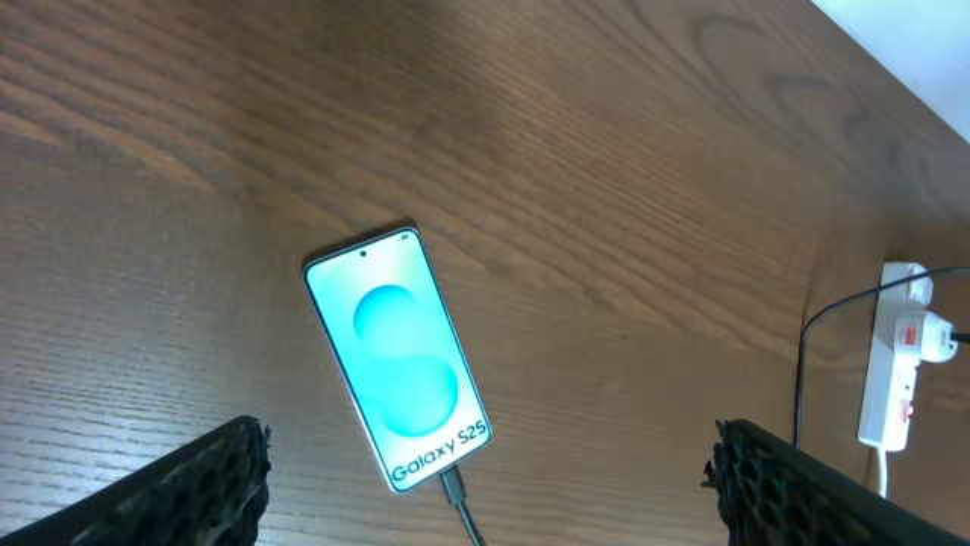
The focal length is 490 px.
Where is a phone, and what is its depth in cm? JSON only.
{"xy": [375, 293], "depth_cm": 27.8}
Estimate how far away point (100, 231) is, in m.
0.226
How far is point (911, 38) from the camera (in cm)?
50.2
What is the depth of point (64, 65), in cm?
21.9
